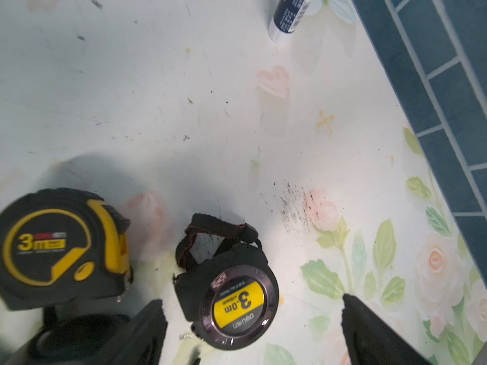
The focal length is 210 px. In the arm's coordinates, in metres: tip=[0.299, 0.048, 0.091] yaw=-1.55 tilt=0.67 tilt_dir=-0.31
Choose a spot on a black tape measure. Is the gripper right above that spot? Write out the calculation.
Black tape measure: at (55, 250)
Where the gripper would land: (237, 287)
Offset right in the image ≈ -0.101 m
Offset up in the image ≈ 0.021 m
Image right, in the arm's axes = (cos(yaw), sin(yaw)) = (cos(-1.55), sin(-1.55)) = (0.021, -1.000)
Image up, in the arm's axes = (-sin(yaw), cos(yaw)) = (1.000, 0.021)
Move = offset right × image right + offset up × image up = -0.101 × (0.021, -1.000) + 0.021 × (1.000, 0.021) = (0.019, 0.101) m
New position = tip + move = (0.299, 0.048) + (0.019, 0.101) = (0.318, 0.149) m
Distance to move = √(0.019² + 0.101²) = 0.103 m
Lined up (within 0.02 m)? 0.103 ≥ 0.02, so no
